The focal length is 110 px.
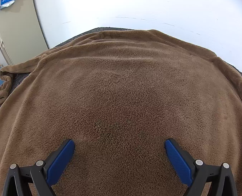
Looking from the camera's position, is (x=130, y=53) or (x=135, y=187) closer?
(x=135, y=187)

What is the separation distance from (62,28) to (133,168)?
894 mm

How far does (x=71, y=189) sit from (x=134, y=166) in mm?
72

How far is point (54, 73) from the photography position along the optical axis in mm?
198

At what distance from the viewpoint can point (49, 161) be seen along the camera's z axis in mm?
61

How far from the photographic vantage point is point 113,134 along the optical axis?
0.389ft

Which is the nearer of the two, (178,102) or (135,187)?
(135,187)

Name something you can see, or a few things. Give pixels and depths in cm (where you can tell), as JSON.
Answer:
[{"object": "fleece", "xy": [126, 92], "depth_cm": 15.5}, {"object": "white wall", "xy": [135, 4]}]

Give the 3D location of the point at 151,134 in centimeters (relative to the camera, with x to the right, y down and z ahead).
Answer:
(3.4, 4.1, 11.7)

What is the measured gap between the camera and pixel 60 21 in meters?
0.555

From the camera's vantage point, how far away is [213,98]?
0.491 feet

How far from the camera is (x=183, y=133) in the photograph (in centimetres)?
11.4

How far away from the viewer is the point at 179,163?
0.070 metres

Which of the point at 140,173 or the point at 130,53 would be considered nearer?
the point at 140,173

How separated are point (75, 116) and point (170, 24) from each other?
1.466 ft

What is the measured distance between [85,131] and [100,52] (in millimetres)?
183

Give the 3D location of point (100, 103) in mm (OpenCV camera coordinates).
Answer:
(-27, 7, 145)

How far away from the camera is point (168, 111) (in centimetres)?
13.5
